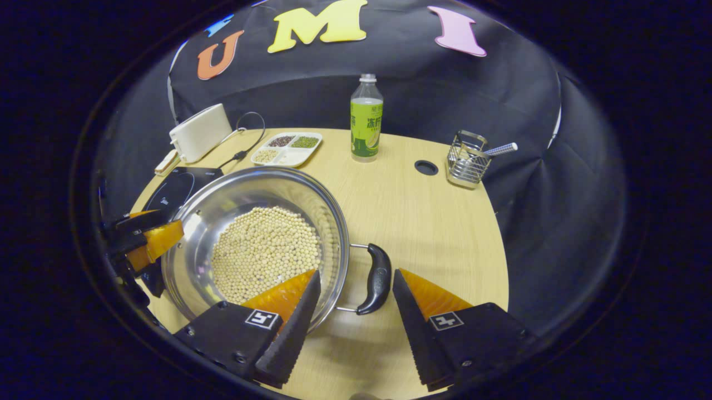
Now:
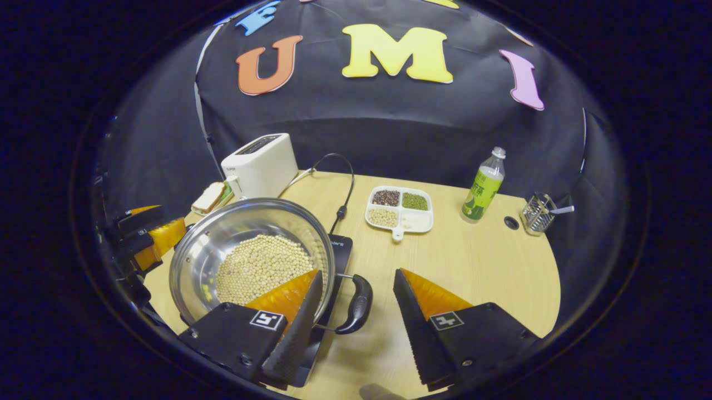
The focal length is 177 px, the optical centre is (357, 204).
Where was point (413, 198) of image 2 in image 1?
[306, 140]
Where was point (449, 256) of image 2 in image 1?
hidden
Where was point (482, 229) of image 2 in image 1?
[377, 169]
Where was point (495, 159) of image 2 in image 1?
[364, 84]
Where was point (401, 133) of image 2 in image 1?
[315, 88]
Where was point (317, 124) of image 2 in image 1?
[250, 92]
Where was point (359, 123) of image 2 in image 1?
[280, 86]
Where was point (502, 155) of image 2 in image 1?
[371, 79]
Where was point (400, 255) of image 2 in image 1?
hidden
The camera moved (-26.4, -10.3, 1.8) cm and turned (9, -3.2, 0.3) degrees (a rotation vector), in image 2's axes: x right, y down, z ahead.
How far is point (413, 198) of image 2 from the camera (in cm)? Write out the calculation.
Same point in image 1: (306, 140)
Lens distortion: too large to triangulate
Depth ≈ 44.7 cm
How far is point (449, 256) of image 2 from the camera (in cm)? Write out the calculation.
Same point in image 1: hidden, so can't triangulate
Depth ≈ 32.0 cm
